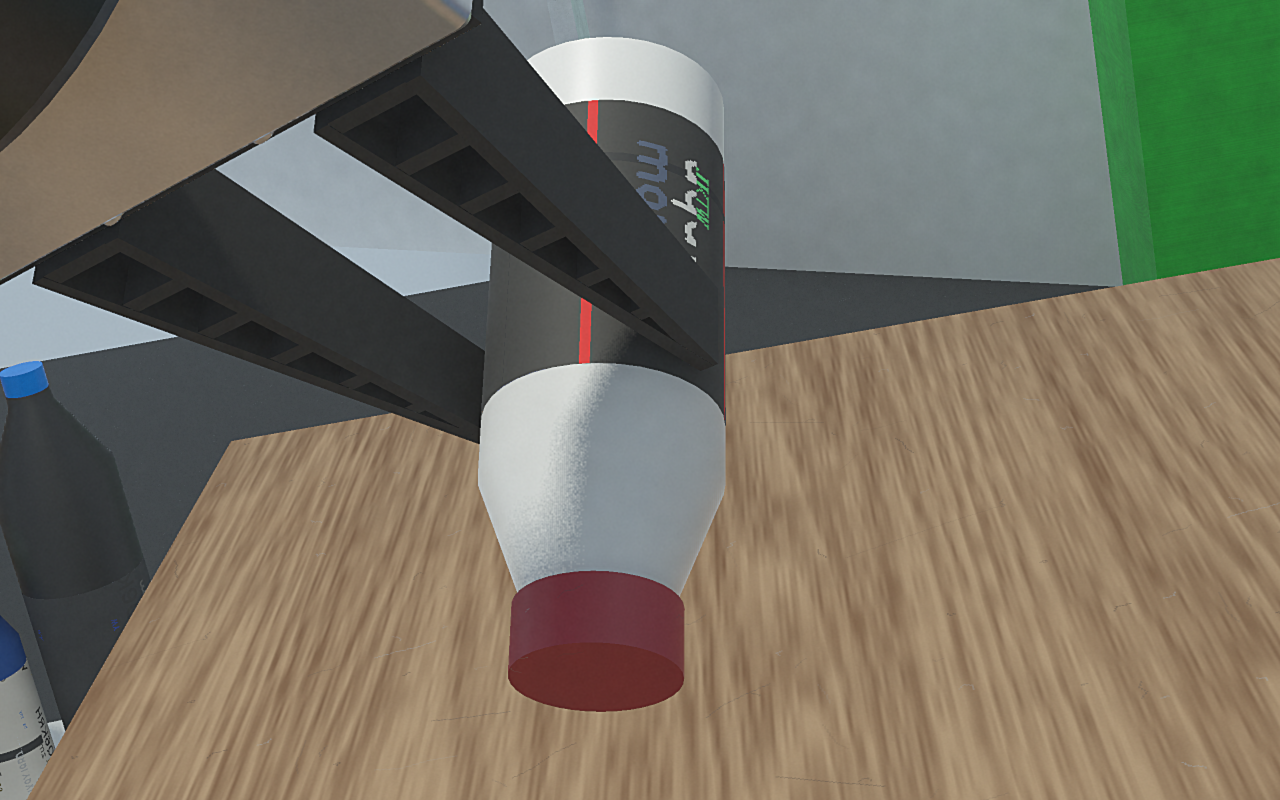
Length of the straight line joining point (45, 105) and the bottle at (608, 407), in centimetres?
Answer: 11.8
From where the camera sits, does point (731, 495) lie nearer than the bottle at (608, 407)? Write 1 for yes and 0 for no.
Answer: 0
closest to cam between point (661, 406) and point (229, 558)?
Answer: point (661, 406)
Which is closer: point (640, 110), point (45, 105)?
Answer: point (45, 105)
How much distance separates the camera from point (563, 324), in centimetres?
Answer: 37.5
How far away from the viewer does point (590, 590) sit, in centimetres?
Answer: 35.6
Point (563, 324) is how far from point (731, 495), in centimetres?
Answer: 58.0
Give an estimate of the distance between point (640, 110) and point (590, 590). Answer in centimetres.
Answer: 9.6
